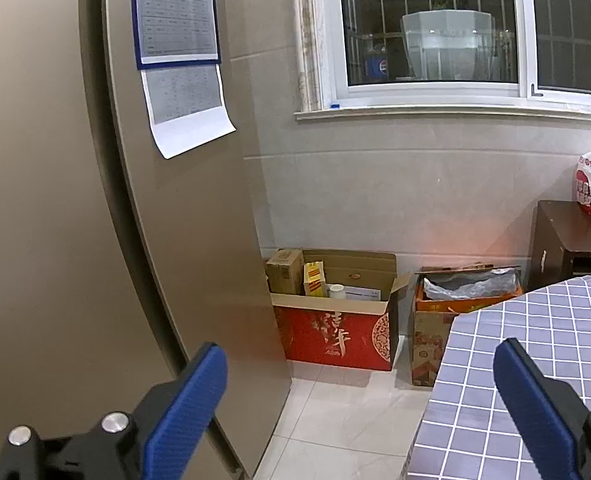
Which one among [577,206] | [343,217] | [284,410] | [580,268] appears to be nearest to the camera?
[580,268]

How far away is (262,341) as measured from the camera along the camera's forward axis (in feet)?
3.699

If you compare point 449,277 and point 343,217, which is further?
point 343,217

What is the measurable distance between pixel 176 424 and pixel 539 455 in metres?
0.091

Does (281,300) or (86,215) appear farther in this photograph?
(281,300)

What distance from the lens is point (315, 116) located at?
1248mm

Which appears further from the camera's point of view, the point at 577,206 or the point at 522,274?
the point at 522,274

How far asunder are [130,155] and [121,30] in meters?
0.226

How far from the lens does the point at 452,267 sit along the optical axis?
129.6 centimetres

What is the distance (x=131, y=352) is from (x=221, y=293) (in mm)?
324

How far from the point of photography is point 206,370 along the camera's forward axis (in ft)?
0.344

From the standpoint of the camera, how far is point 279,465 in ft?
3.401

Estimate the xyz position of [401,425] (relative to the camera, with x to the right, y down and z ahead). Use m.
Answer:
(0.329, 0.616, 1.099)

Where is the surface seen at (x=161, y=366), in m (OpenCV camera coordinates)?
(-0.277, 0.248, 0.694)

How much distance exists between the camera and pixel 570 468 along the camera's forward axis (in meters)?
0.052

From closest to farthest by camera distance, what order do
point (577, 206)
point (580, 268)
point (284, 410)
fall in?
1. point (580, 268)
2. point (577, 206)
3. point (284, 410)

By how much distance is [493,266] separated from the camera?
123.0 cm

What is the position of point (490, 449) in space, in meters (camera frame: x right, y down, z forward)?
(0.186, 0.214, 0.297)

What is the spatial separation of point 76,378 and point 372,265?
3.663 ft

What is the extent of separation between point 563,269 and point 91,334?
1.018 m

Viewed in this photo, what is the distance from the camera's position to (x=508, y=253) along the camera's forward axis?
118.7cm

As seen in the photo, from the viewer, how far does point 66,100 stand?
0.466 meters

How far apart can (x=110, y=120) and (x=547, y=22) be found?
1.309 meters
